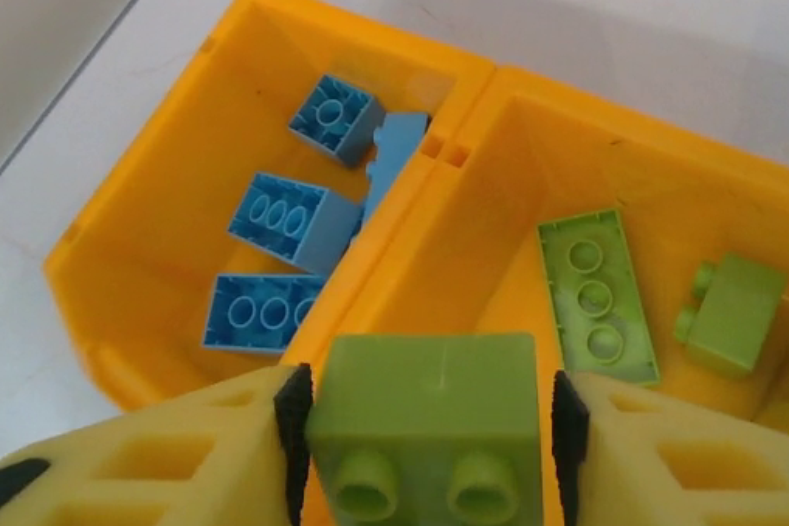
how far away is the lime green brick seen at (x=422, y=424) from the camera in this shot about 3.2 inches
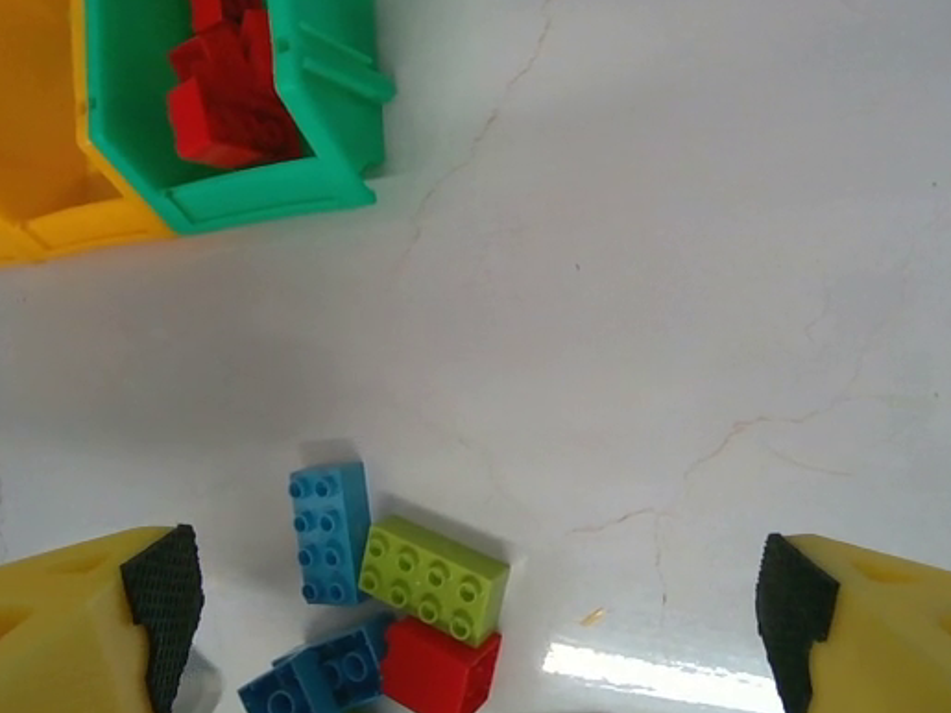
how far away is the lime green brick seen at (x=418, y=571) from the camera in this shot about 12.5 inches
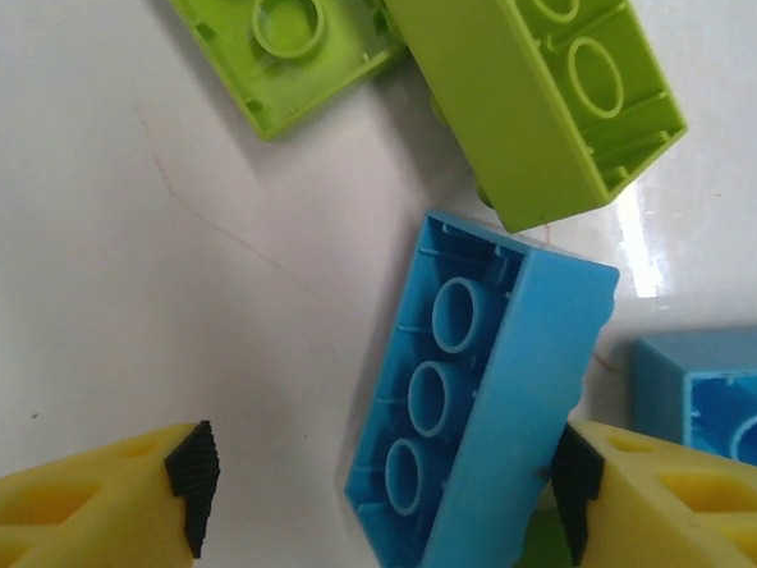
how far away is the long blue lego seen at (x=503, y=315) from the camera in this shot about 3.3 inches
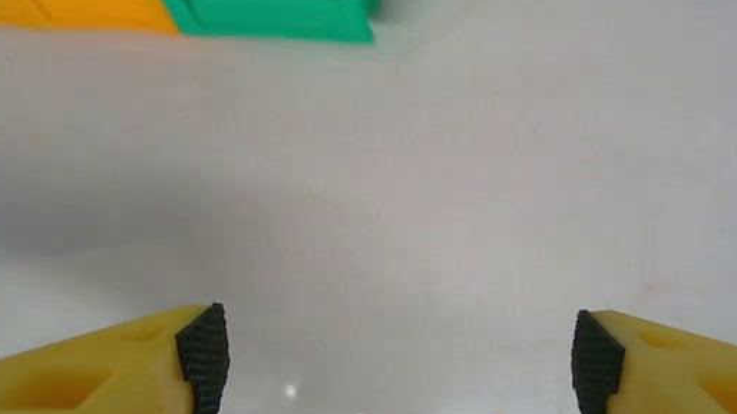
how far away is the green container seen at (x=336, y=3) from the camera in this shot about 10.9 inches
